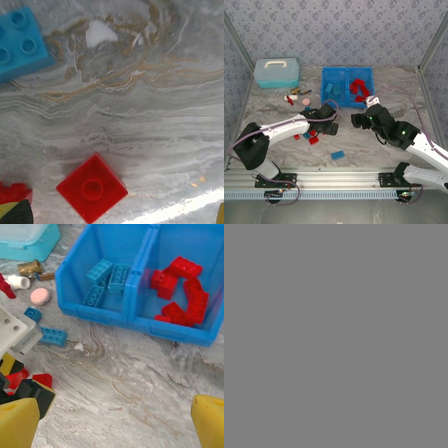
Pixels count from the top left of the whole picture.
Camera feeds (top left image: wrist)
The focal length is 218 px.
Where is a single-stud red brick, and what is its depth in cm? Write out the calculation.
Location: (91, 188)
Endpoints: (72, 206), (113, 172)
Span in the image = √((113 - 72)² + (206 - 172)²) = 53 px
Actual span ≈ 3.2 cm
Distance from the camera = focal length · actual span / span in the image = 218 · 3.2 / 53 = 13.2 cm
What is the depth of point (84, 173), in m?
0.132
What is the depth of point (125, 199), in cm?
15.7
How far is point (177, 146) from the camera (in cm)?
15.7
